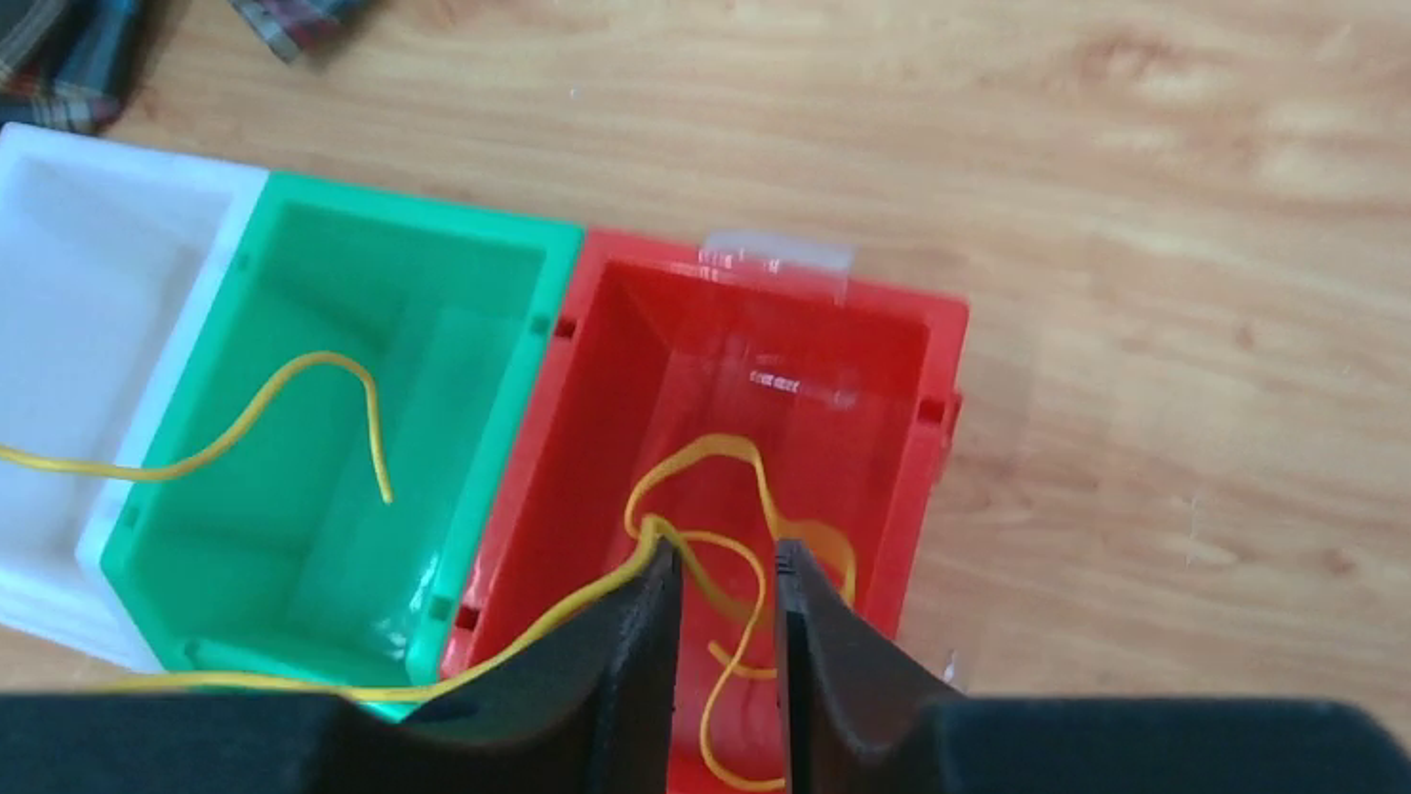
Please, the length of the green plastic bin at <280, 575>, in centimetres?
About 16.7 centimetres
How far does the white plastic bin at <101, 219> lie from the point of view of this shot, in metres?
About 0.334 metres
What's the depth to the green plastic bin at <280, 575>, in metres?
About 0.313 metres
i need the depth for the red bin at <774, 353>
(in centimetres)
About 29.2 centimetres
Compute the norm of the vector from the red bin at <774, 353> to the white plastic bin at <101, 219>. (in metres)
About 0.286 metres
